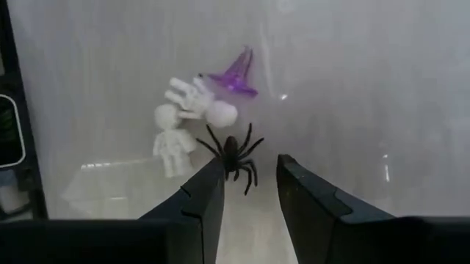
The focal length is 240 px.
[INFO] end effector line-up move for the black spider at (233, 155): 1.1 centimeters left, 0.6 centimeters up
[INFO] sideways and up-down TCP shift to the purple witch hat at (235, 75): 1.0 centimeters left, 4.1 centimeters up
[INFO] forward reach from the gripper tips to the black spider at (233, 155): 0.5 centimeters
[INFO] end effector to the purple witch hat at (235, 75) axial: 1.4 centimeters
